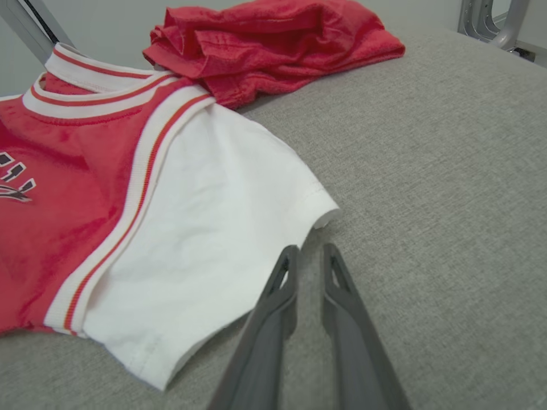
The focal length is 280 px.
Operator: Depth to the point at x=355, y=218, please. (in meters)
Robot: 0.13 m.
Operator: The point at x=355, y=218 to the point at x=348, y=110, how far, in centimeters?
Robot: 8 cm.
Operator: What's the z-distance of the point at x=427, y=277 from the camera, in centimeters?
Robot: 11 cm.
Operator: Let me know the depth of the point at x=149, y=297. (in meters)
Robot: 0.11 m.
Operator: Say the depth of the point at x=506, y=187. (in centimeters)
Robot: 12 cm.
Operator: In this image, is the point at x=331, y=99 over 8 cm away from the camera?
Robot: Yes.
